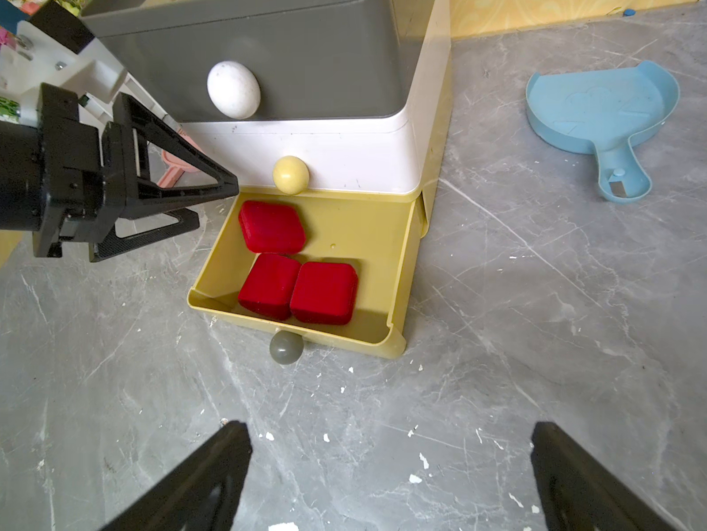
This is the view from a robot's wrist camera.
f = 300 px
<question>Please determine whether pixel (481, 268) is closer to the camera than pixel (452, 110). Answer in JSON.</question>
<answer>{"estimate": true}</answer>
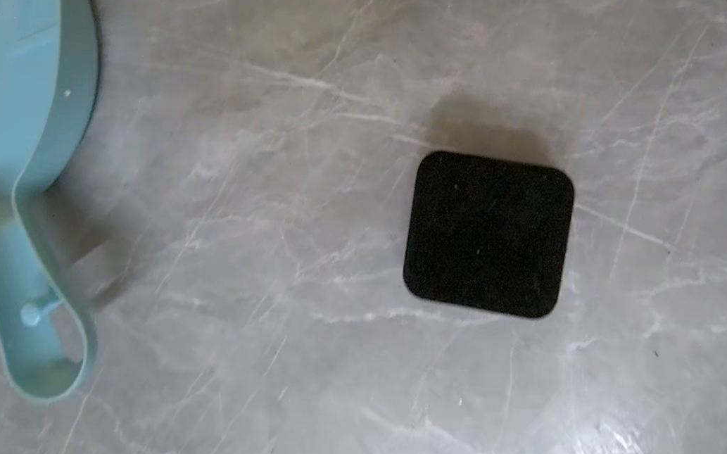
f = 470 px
<question>Please determine whether the black velvety rounded-square box at (489, 233) is closer to the camera than pixel (435, 317). Answer in JSON.</question>
<answer>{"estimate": true}</answer>
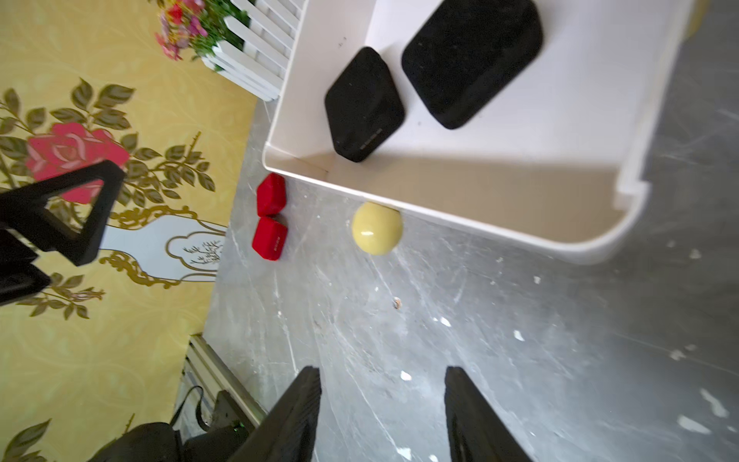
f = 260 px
<question>Please determine whether pixel (343, 219) is closer to the camera than pixel (524, 37). Answer in JSON.</question>
<answer>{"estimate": false}</answer>
